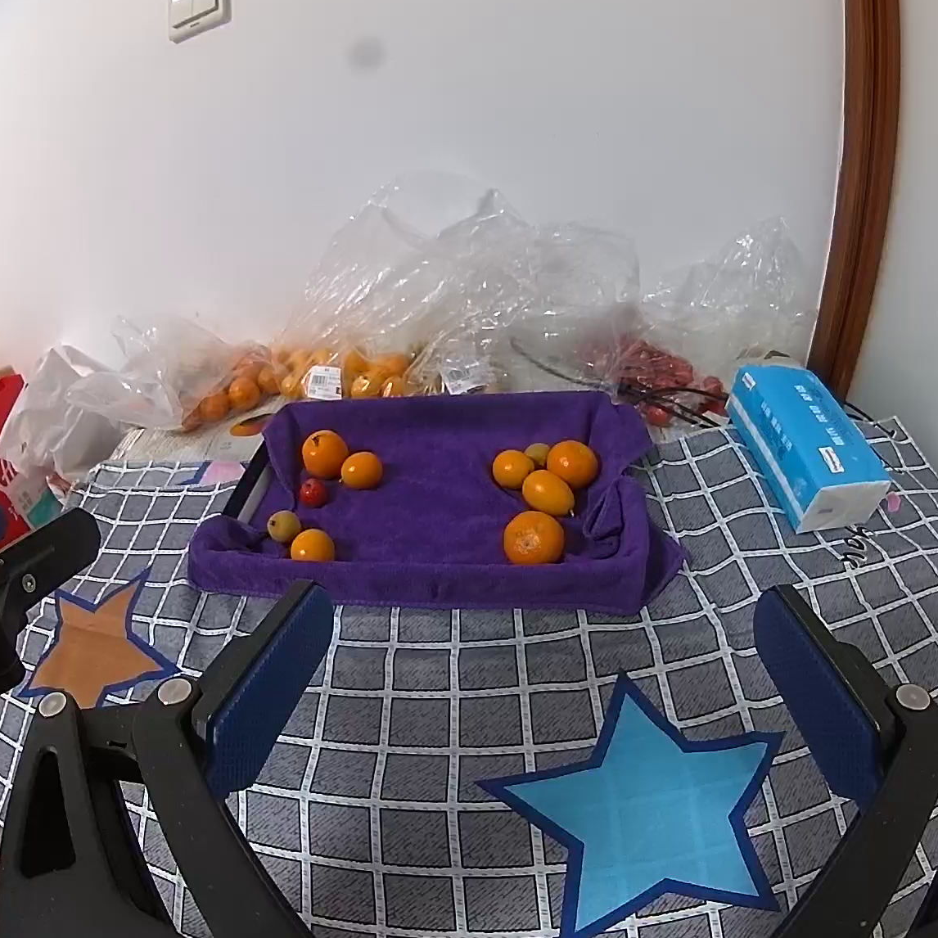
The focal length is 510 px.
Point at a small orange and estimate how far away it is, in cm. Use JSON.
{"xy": [545, 493], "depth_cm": 38.1}
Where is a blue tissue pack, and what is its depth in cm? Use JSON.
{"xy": [827, 478], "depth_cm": 33.2}
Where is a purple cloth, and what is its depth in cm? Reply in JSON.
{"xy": [418, 541], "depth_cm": 37.1}
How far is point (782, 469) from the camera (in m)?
0.375
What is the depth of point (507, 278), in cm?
44.8
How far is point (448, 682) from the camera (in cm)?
28.4
